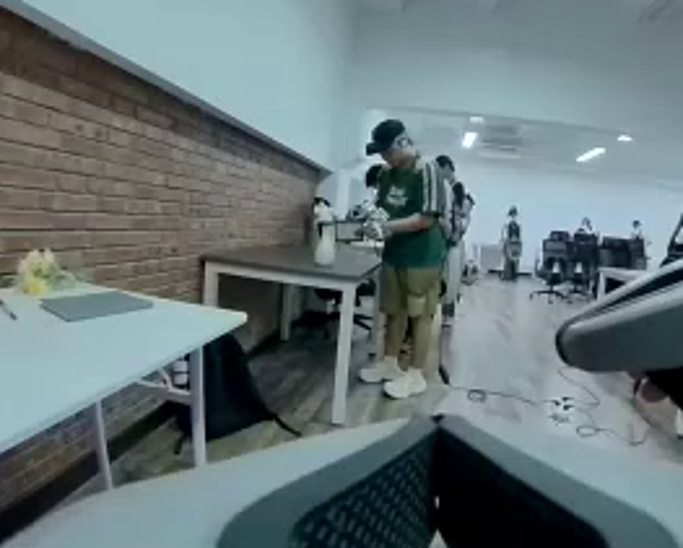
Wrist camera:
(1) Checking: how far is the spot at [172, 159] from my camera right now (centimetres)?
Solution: 167 cm
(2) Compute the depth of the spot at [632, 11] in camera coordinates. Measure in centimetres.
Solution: 256 cm
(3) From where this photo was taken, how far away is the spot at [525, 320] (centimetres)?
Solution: 405 cm
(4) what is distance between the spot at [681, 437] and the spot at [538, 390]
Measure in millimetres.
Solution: 948 mm
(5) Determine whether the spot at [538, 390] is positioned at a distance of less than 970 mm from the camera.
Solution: no
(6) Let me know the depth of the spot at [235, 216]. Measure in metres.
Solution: 2.30 m
